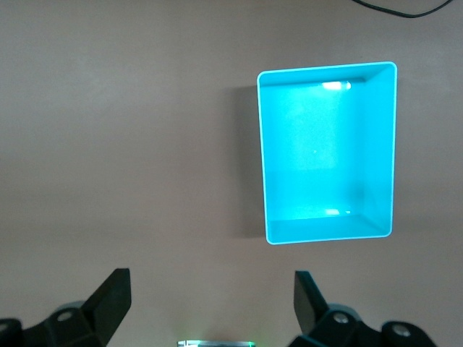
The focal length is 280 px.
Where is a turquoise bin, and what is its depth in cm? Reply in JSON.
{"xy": [327, 117], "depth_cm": 58.1}
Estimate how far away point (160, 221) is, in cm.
63.7
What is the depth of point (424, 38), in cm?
55.4
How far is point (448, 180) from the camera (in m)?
0.604
